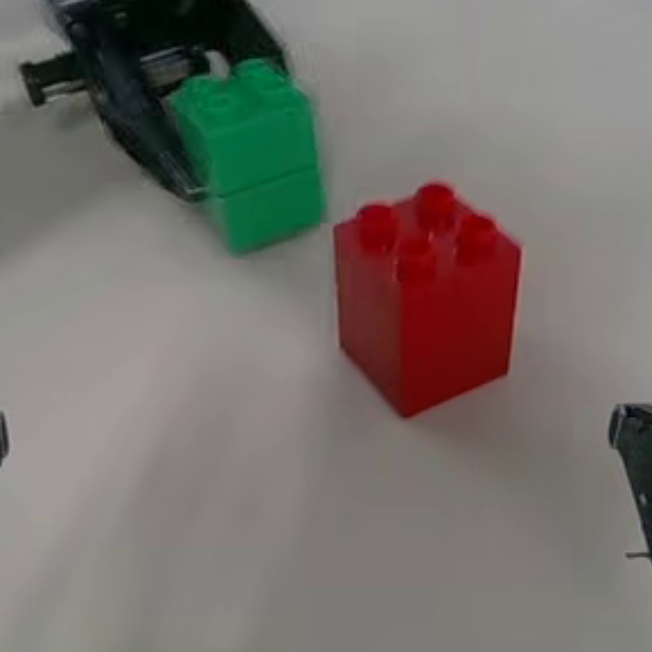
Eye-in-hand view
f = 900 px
Q1. What's the minimum gripper opening that fits around the red cube at (425,298)?
A1. 4.2cm

